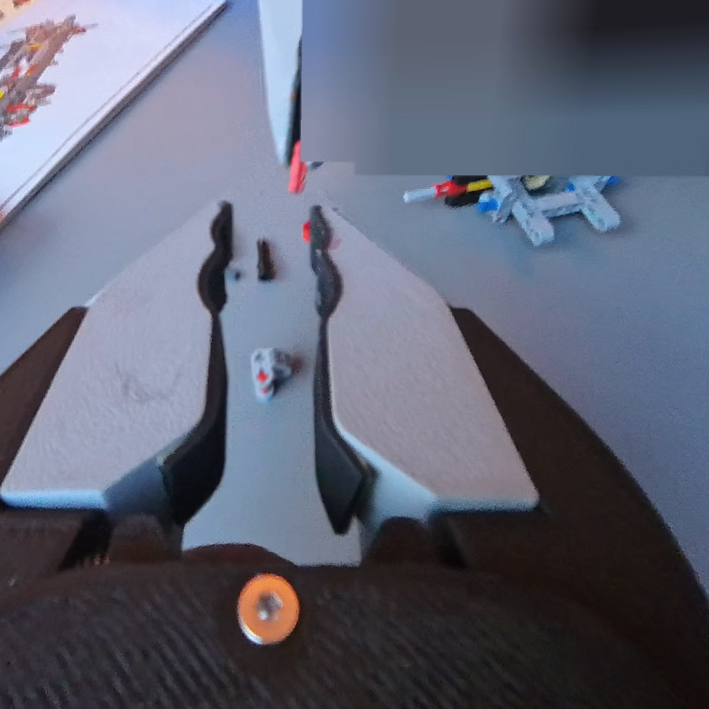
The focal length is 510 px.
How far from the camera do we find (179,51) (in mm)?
313

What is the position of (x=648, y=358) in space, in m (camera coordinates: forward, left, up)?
(0.239, -0.119, 0.003)

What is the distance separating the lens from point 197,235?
0.107 meters

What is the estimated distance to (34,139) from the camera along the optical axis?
258 mm

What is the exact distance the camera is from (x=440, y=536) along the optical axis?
71mm

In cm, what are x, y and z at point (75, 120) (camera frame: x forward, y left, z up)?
(26.8, 17.4, 14.5)

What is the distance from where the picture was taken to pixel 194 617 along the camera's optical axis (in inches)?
2.10

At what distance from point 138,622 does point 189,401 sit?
3.0 centimetres

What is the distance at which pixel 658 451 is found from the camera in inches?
8.75

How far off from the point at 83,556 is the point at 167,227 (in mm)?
216

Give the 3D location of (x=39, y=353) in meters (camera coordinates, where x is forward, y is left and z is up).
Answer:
(0.078, 0.053, 0.000)

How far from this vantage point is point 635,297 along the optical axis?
0.253 metres

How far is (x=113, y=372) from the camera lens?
7.7 cm

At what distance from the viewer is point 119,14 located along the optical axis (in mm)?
325

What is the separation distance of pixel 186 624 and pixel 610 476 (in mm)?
55
